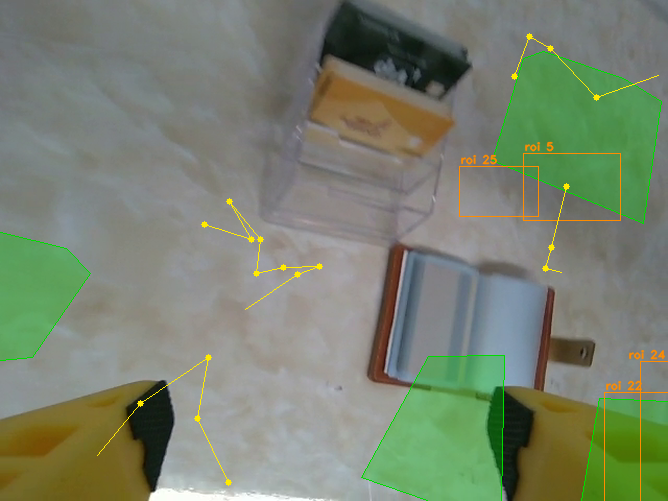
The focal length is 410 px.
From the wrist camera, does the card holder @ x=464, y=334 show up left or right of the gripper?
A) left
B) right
B
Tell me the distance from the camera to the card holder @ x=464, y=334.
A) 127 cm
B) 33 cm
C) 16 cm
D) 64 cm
B
